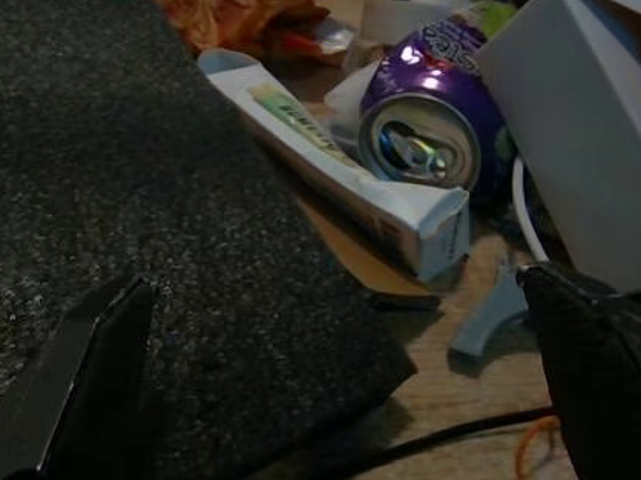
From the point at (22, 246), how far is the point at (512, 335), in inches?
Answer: I get 6.0 in.
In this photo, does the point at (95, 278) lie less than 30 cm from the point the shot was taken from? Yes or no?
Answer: yes
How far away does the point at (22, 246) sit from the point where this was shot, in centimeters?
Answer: Roughly 14.0 cm.
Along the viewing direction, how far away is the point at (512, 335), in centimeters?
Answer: Roughly 21.2 cm from the viewpoint.
